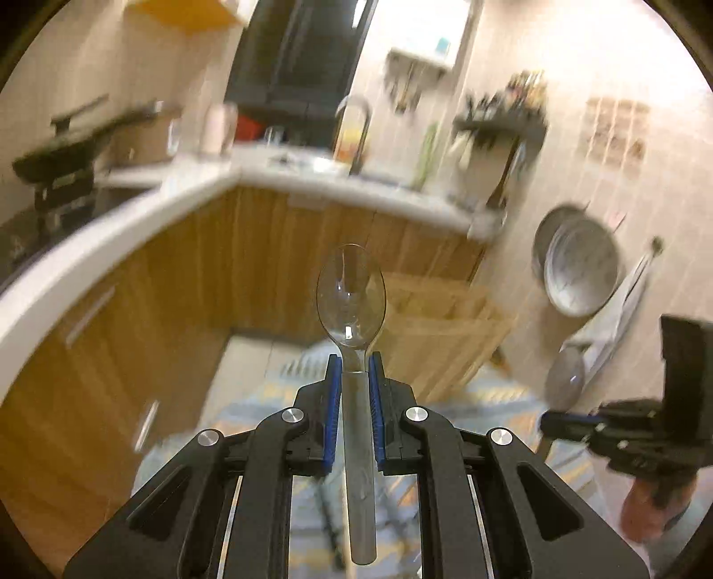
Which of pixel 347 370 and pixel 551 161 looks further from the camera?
pixel 551 161

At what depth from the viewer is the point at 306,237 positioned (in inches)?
40.19

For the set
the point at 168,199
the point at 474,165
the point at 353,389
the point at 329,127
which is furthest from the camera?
the point at 329,127

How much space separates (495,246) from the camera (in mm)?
1017

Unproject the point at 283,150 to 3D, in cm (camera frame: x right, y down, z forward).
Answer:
(-39.5, -78.9, 131.3)

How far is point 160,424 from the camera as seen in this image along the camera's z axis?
0.524 meters

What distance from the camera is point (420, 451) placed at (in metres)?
0.069

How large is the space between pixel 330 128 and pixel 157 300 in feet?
4.189

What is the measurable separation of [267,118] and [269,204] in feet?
2.477

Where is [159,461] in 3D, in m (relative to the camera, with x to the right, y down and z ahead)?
(-0.197, 0.167, 0.184)

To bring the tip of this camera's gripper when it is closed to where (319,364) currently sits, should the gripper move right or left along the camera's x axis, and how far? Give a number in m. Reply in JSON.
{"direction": "left", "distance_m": 0.048}

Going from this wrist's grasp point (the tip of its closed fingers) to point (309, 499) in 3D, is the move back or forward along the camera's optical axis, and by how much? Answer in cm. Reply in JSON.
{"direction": "forward", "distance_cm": 7.3}

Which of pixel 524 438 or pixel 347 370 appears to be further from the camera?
pixel 524 438

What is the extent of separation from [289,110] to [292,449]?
162.1 centimetres

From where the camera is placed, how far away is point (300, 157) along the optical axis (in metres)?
1.270

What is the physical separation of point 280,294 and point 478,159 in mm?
1159

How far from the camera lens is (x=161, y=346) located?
21.65 inches

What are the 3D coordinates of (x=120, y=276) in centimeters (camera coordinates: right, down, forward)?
(-41.8, -3.4, 35.4)

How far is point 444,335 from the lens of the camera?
9.77 inches

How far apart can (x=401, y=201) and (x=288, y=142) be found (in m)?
0.854

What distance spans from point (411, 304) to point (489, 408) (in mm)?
223

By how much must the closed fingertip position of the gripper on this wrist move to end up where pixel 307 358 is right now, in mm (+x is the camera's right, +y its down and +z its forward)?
(-64, 50, 226)

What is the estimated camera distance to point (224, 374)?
3.436 feet

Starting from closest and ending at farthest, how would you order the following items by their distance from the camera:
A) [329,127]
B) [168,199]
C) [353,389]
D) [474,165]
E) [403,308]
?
[353,389], [403,308], [168,199], [474,165], [329,127]

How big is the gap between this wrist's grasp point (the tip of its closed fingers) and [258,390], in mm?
211

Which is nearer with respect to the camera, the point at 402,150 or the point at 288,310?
the point at 288,310

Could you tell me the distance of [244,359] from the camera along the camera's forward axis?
45.45 inches
